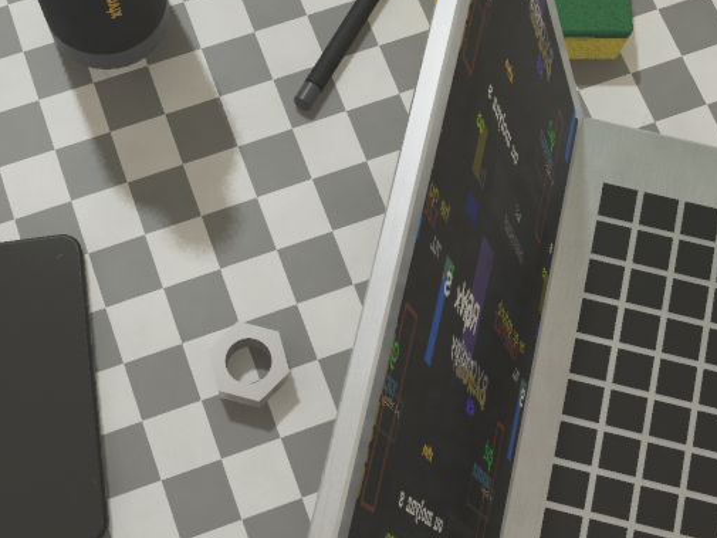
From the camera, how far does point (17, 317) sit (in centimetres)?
48.4

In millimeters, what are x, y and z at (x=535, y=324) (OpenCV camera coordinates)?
(76, 24, 480)

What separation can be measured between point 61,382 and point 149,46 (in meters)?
0.170

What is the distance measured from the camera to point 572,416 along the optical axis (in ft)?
1.590

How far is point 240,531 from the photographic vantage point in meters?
0.472

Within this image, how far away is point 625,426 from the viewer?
48.5 cm

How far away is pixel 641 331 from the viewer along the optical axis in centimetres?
49.8

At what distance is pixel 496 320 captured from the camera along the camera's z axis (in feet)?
1.354

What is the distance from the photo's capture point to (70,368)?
18.87 inches

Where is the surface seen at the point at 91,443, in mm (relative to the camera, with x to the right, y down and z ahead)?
(-116, 76, 470)

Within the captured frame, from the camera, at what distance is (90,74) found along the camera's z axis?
53.1 cm

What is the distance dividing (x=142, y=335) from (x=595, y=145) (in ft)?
0.749

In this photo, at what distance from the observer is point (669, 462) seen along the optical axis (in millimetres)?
481

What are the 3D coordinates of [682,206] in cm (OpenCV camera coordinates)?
(14.8, -2.9, 51.8)
